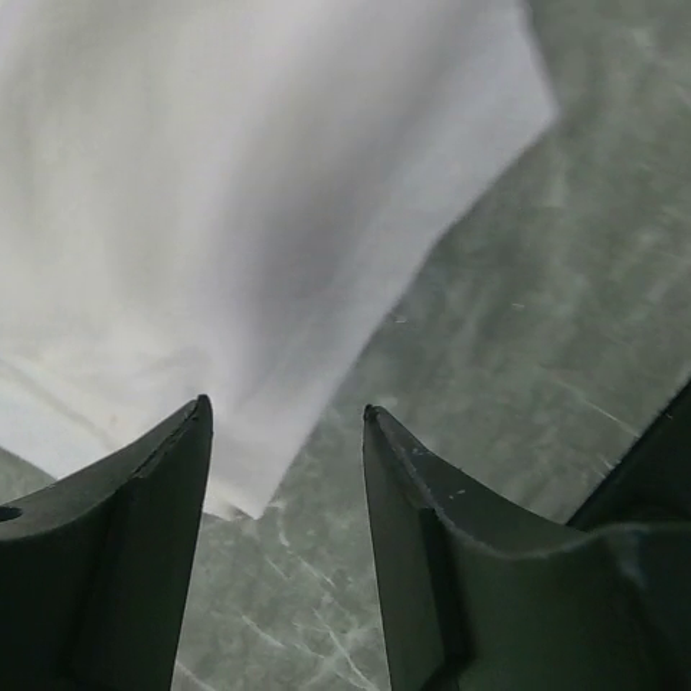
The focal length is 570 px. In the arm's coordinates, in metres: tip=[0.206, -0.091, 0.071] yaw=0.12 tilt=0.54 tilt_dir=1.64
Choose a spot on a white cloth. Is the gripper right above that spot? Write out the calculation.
White cloth: at (127, 208)
Spot straight below the gripper: (289, 337)
Error right in the picture ~ -0.056 m
Error up in the picture ~ 0.047 m
Picture right, in the arm's axes = (cos(yaw), sin(yaw)) = (cos(0.12), sin(0.12)) = (0.993, 0.120)
Picture up, in the arm's axes = (-sin(yaw), cos(yaw)) = (-0.120, 0.993)
Move = error right * picture right + error up * picture up = -0.056 * (0.993, 0.120) + 0.047 * (-0.120, 0.993) = (-0.061, 0.040) m
Target = tip + move = (0.206, -0.091) + (-0.061, 0.040) = (0.145, -0.051) m
Distance to move = sqrt((-0.061)**2 + 0.040**2) = 0.073 m
Lined up (within 0.02 m)? 0.073 >= 0.02, so no
